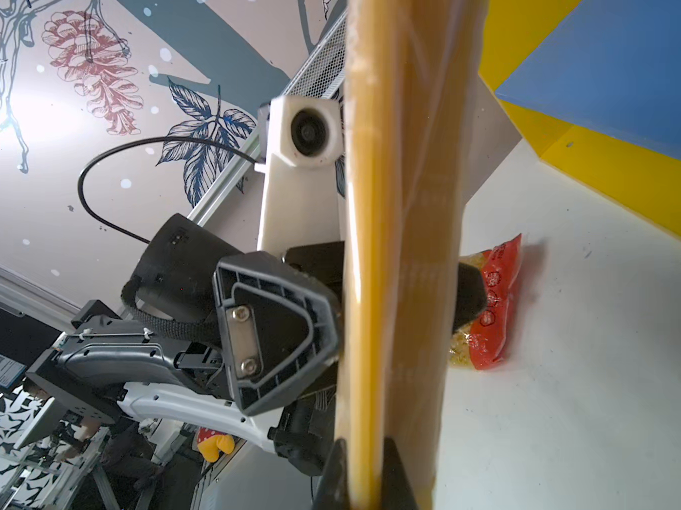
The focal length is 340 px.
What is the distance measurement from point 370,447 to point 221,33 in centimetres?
64.4

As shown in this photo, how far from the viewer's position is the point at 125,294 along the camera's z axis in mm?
229

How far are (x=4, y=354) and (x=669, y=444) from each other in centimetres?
100.1

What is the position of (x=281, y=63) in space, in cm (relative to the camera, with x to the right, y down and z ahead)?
(-9.8, -30.4, 58.8)

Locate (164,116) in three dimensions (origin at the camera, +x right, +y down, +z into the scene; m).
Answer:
(-0.289, -0.216, 0.588)

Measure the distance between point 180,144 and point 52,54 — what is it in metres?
0.196

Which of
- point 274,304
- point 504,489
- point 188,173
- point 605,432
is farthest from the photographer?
point 188,173

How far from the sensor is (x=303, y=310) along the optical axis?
115 millimetres

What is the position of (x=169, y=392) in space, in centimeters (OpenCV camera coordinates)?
(-19.0, 14.5, 39.1)

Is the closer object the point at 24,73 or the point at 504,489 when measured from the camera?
the point at 504,489

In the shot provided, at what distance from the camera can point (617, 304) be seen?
1.063 feet

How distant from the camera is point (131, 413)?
403mm

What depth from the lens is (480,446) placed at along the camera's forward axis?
1.170 ft

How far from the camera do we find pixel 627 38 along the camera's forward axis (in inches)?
12.73

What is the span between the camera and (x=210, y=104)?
0.593 meters

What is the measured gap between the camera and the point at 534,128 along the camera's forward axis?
511 mm

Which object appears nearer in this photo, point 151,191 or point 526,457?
point 526,457

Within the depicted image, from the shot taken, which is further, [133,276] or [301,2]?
[301,2]

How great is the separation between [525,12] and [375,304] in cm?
54.0

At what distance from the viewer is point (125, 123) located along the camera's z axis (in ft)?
1.916

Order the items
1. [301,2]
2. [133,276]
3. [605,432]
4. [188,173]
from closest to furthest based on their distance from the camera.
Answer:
[133,276] → [605,432] → [301,2] → [188,173]

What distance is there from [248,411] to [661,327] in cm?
35.9

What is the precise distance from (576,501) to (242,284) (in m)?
0.325
